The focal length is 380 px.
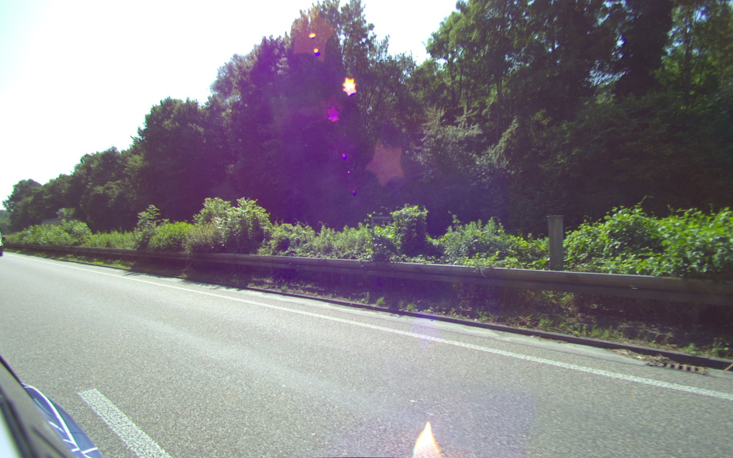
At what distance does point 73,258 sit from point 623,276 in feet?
91.0

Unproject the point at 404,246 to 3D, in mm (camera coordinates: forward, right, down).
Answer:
(8579, 978, 405)

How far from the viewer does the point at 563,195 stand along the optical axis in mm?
20388

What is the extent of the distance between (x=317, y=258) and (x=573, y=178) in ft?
57.8

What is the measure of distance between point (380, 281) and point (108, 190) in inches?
3090

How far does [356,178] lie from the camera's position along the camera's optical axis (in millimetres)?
31777

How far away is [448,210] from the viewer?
25.5 meters

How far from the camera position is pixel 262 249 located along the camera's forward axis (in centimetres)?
1148

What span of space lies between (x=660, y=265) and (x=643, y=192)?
663 inches

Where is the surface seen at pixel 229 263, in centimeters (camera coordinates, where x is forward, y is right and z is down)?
(1174, -404, 107)

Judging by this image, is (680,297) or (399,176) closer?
(680,297)

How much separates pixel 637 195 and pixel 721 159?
11.3 ft

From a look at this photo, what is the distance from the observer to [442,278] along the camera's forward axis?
6.86m

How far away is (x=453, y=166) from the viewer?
2783 centimetres

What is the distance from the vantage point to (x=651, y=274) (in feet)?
16.0

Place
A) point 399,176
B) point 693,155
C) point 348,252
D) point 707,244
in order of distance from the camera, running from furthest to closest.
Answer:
point 399,176 → point 693,155 → point 348,252 → point 707,244

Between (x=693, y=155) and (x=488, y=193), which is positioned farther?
(x=488, y=193)

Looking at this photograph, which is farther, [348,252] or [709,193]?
[709,193]

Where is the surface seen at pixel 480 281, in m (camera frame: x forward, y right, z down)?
(6.40, 2.01, 0.88)

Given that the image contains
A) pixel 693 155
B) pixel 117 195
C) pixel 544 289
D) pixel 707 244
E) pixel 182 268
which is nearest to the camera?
pixel 707 244

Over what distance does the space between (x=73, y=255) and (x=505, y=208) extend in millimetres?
28408

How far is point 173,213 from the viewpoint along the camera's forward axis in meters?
51.9

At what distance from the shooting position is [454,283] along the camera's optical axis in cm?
718
